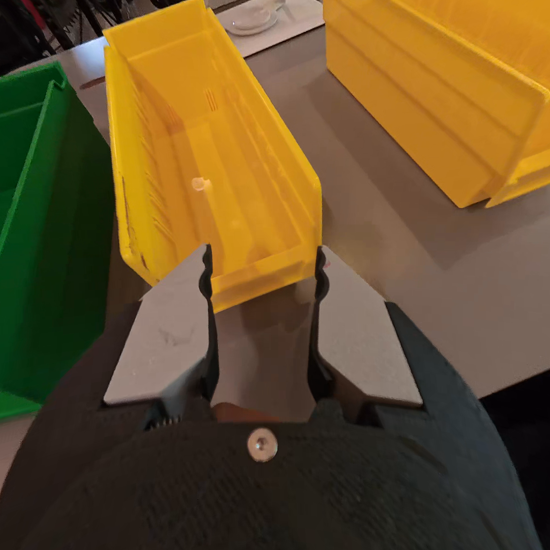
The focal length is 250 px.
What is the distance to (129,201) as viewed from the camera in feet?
0.484

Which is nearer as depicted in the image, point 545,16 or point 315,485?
point 315,485

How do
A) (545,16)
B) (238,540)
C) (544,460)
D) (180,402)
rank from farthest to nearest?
(544,460) → (545,16) → (180,402) → (238,540)

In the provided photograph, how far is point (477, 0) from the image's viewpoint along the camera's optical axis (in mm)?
225

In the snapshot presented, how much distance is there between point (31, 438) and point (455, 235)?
0.270m

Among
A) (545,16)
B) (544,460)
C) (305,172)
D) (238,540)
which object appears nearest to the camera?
(238,540)

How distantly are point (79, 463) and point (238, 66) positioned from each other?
0.249 meters

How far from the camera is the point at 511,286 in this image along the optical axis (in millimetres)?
195

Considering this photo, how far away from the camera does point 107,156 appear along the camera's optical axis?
28.3cm

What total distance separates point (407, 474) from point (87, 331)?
0.741 feet

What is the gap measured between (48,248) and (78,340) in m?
0.070

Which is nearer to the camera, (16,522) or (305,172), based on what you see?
(16,522)

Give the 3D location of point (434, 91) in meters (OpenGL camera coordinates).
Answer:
(0.121, 0.140, -0.194)

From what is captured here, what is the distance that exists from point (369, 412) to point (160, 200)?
216 mm

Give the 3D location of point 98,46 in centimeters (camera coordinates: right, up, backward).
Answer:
(-33.7, 43.6, -45.6)

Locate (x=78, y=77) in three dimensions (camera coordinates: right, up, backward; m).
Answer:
(-0.343, 0.345, -0.417)

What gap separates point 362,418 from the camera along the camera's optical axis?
0.066 metres

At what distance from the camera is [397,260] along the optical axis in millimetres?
214

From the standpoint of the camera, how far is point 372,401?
2.50 inches

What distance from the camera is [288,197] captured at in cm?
17.6

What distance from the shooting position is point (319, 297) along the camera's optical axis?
10.8cm

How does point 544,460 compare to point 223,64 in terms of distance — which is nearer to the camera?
point 223,64

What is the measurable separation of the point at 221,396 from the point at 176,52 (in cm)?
34.7
